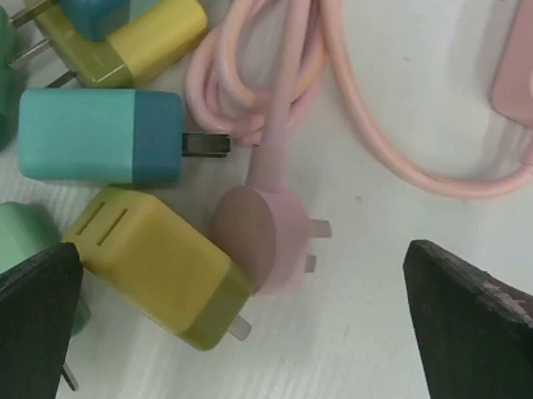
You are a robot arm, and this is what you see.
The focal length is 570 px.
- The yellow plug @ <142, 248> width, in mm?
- 26 mm.
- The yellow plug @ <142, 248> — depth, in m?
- 0.153 m.
